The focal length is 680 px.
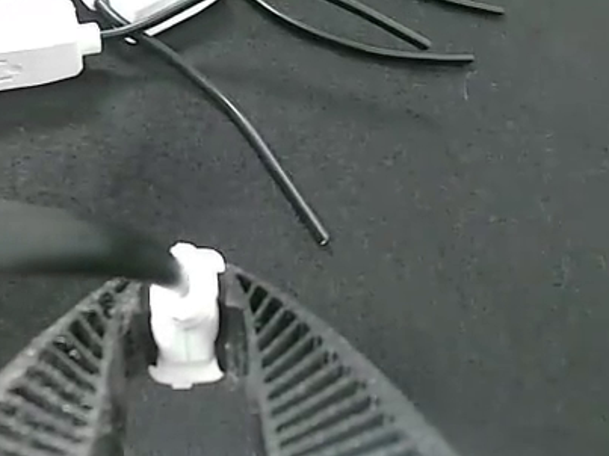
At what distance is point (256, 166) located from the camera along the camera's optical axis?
249 mm

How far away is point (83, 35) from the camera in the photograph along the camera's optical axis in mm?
232

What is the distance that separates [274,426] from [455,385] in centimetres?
14.7

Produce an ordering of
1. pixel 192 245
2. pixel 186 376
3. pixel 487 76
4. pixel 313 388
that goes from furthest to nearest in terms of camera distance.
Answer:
pixel 487 76
pixel 192 245
pixel 186 376
pixel 313 388

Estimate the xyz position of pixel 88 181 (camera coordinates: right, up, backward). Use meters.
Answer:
(-0.075, 0.016, -0.232)

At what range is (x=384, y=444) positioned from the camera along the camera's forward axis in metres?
0.090

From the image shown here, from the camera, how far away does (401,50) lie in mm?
288

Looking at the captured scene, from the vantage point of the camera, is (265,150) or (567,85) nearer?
(265,150)

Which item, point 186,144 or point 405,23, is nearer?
point 186,144

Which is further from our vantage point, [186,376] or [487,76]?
[487,76]

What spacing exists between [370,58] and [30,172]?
143mm

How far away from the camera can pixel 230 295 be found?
124 millimetres

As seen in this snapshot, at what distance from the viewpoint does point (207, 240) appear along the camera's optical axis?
0.761 ft

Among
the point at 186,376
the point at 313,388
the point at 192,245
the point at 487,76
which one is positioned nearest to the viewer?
the point at 313,388

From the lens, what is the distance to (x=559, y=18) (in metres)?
0.316

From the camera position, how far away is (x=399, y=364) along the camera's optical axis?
8.98 inches

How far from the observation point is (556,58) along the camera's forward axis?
0.304 meters

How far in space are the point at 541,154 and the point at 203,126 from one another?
0.133m

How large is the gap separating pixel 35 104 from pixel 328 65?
0.115 meters

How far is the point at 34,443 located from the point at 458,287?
0.181 metres

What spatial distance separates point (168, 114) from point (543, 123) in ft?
0.493

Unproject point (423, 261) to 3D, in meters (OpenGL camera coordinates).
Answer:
(0.041, -0.012, -0.246)

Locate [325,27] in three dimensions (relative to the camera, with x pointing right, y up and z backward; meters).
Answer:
(0.009, 0.083, -0.285)
